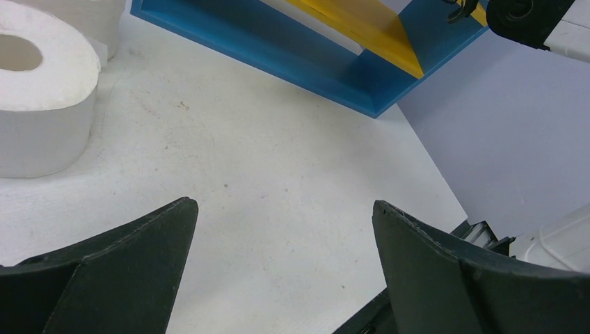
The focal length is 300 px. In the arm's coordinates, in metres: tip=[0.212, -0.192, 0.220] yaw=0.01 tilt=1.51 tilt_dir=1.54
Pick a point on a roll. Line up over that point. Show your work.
Roll: pixel (50, 65)
Spot straight below the gripper: (167, 291)
Gap right in the image ≈ -0.150 m
Gap up in the image ≈ 0.127 m
Image right, in the arm's axes = (cos(yaw), sin(yaw)) = (cos(0.01), sin(0.01)) = (1.000, 0.010)
Image up, in the arm's axes = (-sin(yaw), cos(yaw)) = (-0.010, 1.000)
Move = gap right * image right + gap up * image up = -0.150 * (1.000, 0.010) + 0.127 * (-0.010, 1.000) = (-0.151, 0.126) m
Goal = tip + move = (0.212, -0.192) + (-0.151, 0.126) = (0.061, -0.066) m
Distance to move = sqrt((-0.151)^2 + 0.126^2) = 0.197 m
Lined up before the move (within 0.02 m)? 0.197 >= 0.02, so no
